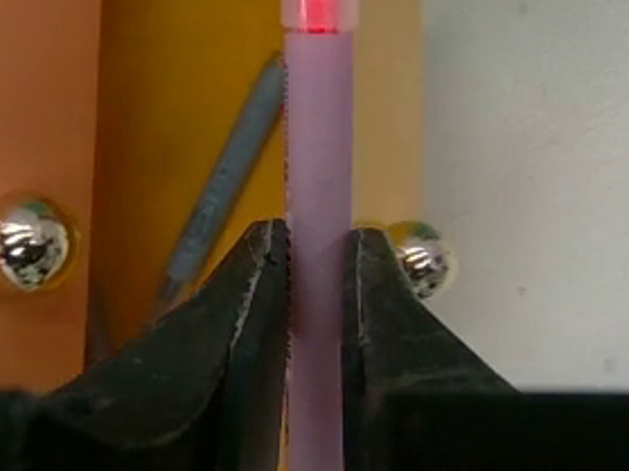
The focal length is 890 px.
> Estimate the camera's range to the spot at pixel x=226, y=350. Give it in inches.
3.8 inches
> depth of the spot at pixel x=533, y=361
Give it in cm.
36.2 centimetres
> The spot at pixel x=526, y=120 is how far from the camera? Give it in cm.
36.3 centimetres
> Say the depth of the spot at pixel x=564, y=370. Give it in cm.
35.8 centimetres
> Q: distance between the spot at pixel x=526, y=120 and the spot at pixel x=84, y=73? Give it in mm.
204 millimetres
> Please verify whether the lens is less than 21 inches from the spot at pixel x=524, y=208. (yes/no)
yes
